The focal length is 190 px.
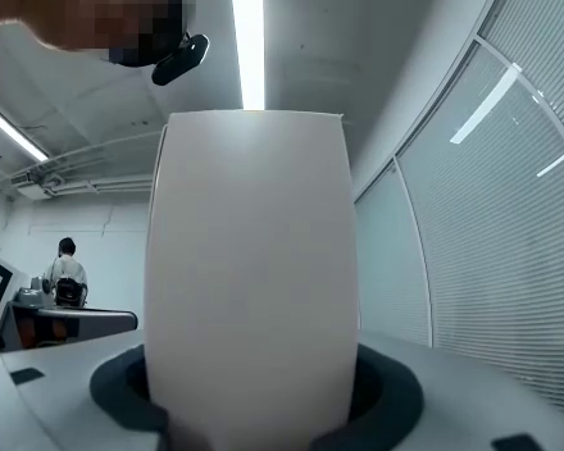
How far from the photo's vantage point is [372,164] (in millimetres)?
1952

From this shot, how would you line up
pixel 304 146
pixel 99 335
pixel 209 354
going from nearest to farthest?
pixel 209 354 < pixel 304 146 < pixel 99 335

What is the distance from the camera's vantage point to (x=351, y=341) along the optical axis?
7.0 cm

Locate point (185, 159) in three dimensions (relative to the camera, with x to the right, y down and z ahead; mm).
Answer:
(-39, -27, 71)

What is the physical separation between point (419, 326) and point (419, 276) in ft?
1.20

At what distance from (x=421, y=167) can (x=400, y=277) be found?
0.88 meters

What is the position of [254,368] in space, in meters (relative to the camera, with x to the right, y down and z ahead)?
(-0.009, 0.053, 0.062)

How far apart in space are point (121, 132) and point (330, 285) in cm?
398.2

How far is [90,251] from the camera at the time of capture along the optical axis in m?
2.27

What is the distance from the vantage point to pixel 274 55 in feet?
5.92

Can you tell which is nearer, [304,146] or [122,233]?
[304,146]

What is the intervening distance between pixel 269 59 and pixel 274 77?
241 mm

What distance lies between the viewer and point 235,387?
60mm

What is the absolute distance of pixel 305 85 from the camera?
2.17 metres

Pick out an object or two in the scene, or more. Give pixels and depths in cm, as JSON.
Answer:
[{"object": "folder", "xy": [249, 278], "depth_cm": 6.7}]

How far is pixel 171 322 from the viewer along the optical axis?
5.8 cm

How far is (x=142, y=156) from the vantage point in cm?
270.1

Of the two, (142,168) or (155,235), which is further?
(142,168)
